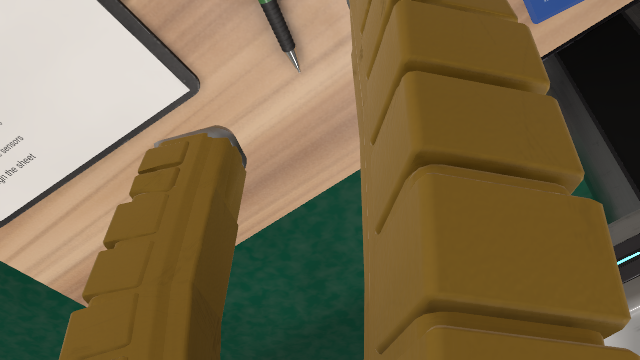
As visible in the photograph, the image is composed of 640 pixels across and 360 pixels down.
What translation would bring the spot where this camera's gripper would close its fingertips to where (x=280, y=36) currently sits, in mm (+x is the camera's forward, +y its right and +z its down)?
(211, -30, -72)

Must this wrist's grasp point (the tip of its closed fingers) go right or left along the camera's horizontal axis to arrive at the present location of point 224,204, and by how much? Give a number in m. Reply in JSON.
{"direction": "left", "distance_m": 0.027}

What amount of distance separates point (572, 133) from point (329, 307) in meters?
1.262

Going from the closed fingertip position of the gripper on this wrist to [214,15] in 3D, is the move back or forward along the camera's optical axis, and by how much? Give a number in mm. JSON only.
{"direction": "forward", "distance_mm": 211}

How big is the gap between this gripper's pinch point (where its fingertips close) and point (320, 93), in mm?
253

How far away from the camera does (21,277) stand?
1.920 meters

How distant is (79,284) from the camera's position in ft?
1.710

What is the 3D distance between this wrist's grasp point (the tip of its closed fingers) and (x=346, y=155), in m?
0.285

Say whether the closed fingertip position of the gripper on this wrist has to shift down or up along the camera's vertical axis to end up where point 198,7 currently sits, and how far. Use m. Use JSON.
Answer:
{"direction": "up", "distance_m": 0.088}

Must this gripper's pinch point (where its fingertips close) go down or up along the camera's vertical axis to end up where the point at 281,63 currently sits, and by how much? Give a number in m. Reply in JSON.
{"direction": "up", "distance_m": 0.060}

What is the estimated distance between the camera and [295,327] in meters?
2.120

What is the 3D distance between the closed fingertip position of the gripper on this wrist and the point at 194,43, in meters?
0.249

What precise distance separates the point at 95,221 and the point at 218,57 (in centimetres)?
18.6

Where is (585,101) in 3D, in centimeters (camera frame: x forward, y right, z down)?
(96.4, 43.2, -12.8)

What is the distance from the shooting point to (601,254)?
1.92 inches

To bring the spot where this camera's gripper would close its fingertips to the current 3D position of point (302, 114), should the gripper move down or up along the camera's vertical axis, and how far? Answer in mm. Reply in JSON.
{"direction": "up", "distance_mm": 31}

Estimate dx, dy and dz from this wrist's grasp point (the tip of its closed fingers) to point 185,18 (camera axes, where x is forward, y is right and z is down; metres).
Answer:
(0.213, -0.086, -0.083)

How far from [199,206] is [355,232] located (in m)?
1.677

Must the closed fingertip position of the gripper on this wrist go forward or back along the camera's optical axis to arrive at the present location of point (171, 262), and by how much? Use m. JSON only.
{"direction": "back", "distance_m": 0.027}

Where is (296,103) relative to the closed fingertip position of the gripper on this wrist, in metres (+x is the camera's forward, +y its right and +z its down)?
(0.254, -0.022, -0.038)
